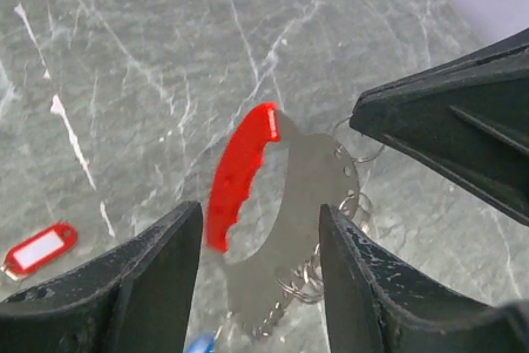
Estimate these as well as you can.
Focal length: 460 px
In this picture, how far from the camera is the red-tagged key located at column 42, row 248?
12.7 in
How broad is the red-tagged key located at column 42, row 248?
0.9 in
